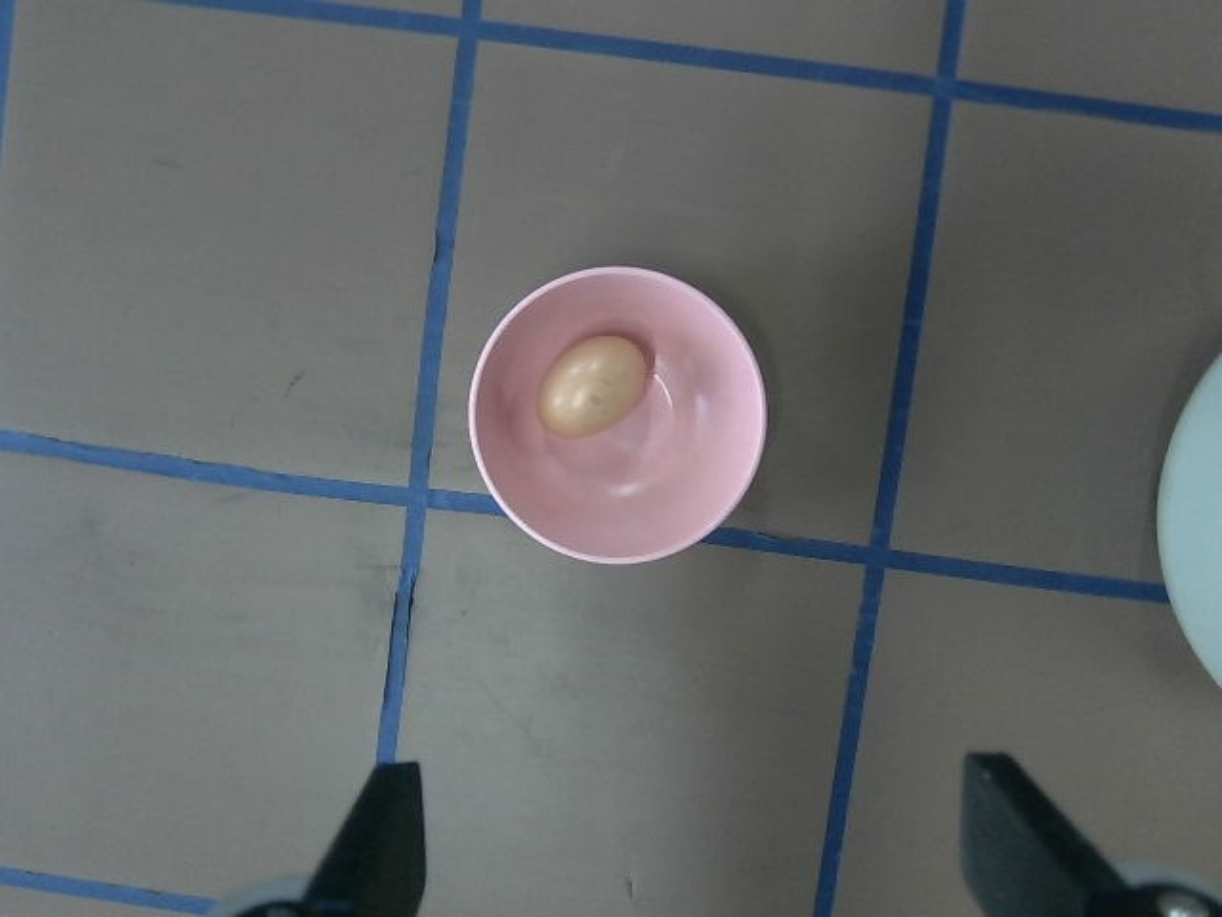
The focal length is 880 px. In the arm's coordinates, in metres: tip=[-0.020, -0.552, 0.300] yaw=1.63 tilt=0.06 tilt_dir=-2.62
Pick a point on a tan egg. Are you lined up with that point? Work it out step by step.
Tan egg: at (592, 386)
Going straight down, the gripper lands at: (657, 558)
Error right in the image ≈ -0.030 m
Error up in the image ≈ 0.079 m
Image right, in the arm's axes = (cos(yaw), sin(yaw)) = (cos(1.63), sin(1.63)) = (-0.059, 0.998)
Image up, in the arm's axes = (-sin(yaw), cos(yaw)) = (-0.998, -0.059)
Move = error right * image right + error up * image up = -0.030 * (-0.059, 0.998) + 0.079 * (-0.998, -0.059) = (-0.077, -0.035) m
Target = tip + move = (-0.020, -0.552) + (-0.077, -0.035) = (-0.097, -0.587) m
Length of the move = sqrt((-0.077)^2 + (-0.035)^2) = 0.085 m
Lined up (within 0.02 m)? 0.085 >= 0.02, so no
